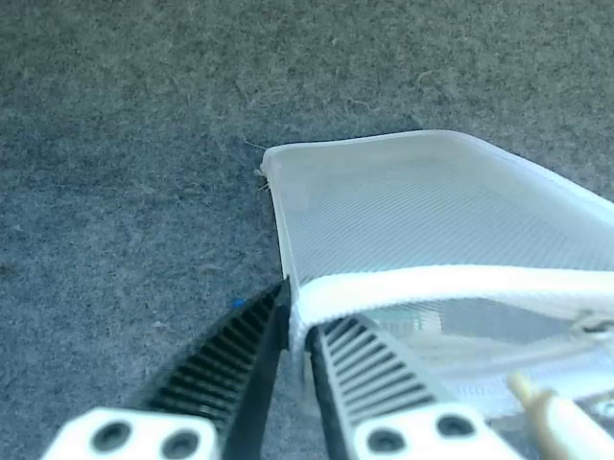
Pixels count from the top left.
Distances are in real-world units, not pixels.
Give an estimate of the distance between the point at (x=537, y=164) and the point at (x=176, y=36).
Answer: It comes to 24.2 centimeters.
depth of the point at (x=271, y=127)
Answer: About 27.2 centimeters from the camera.
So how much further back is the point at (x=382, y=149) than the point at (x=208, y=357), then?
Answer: 17.4 centimeters farther.
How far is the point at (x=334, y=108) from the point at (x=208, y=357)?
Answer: Best guess: 20.9 centimeters.
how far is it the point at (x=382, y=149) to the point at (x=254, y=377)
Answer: The distance is about 20.2 centimeters.
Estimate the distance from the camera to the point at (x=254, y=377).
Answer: 9.7 centimeters from the camera.
